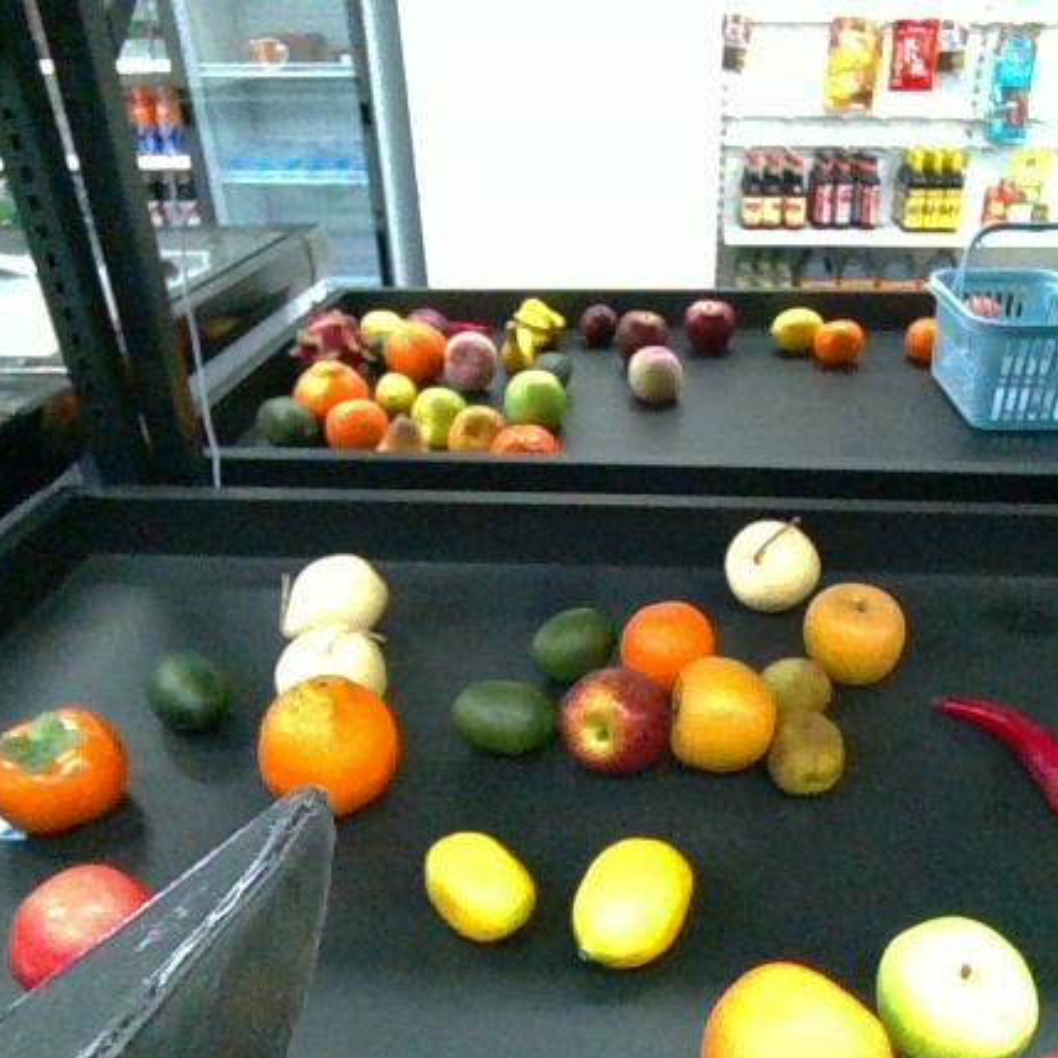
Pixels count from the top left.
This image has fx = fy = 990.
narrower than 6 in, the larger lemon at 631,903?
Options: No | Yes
Yes
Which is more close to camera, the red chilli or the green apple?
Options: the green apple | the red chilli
the green apple
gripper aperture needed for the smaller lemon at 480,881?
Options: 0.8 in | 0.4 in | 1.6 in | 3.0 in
3.0 in
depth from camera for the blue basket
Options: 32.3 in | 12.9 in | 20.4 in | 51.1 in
51.1 in
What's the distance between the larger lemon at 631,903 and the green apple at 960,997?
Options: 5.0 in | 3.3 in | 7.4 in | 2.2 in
7.4 in
